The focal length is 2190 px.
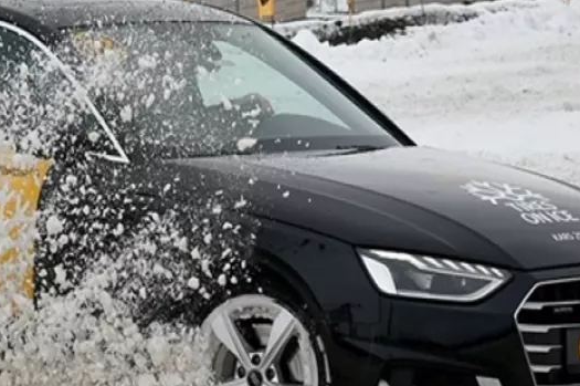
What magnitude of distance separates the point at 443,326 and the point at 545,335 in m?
0.35

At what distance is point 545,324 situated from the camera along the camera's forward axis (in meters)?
6.76

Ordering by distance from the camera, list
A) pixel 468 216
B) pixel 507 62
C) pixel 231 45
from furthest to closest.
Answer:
pixel 507 62
pixel 231 45
pixel 468 216

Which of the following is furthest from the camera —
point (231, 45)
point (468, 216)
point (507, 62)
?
point (507, 62)

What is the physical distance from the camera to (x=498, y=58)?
3194cm

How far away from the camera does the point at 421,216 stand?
683cm

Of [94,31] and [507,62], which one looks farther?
[507,62]

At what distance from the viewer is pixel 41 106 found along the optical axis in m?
7.45

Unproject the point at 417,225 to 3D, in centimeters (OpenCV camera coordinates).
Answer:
(39, 10, 679)

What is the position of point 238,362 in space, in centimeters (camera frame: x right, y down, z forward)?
(-16, 53, 681)

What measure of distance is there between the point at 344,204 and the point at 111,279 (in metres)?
0.79

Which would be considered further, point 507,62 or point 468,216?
point 507,62

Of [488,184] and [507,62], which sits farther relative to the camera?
[507,62]

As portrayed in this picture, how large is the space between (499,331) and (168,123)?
4.77 ft

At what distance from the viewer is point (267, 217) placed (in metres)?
6.86

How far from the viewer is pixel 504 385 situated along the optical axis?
669 cm

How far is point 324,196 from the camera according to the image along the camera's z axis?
272 inches

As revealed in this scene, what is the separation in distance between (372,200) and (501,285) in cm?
51

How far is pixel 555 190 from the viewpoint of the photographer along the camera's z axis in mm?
7495

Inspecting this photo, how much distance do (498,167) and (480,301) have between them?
1.21 meters

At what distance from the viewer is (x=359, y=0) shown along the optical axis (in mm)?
60942

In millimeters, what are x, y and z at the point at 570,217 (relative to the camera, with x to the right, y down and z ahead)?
(908, 79, 7145)

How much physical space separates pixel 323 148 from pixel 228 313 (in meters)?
1.07
